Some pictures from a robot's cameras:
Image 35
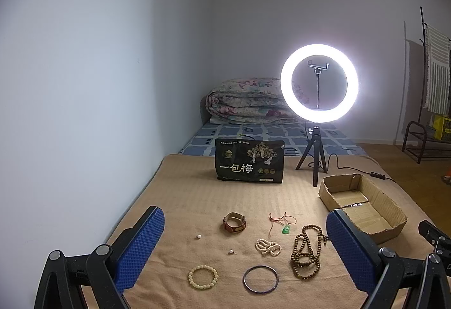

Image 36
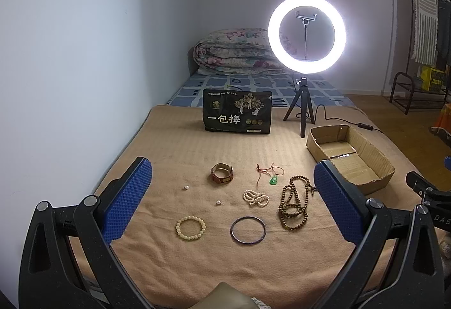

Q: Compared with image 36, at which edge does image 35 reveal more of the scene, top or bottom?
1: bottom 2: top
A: 2
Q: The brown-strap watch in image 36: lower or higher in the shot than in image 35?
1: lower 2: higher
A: 2
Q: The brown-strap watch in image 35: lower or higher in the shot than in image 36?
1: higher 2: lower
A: 2
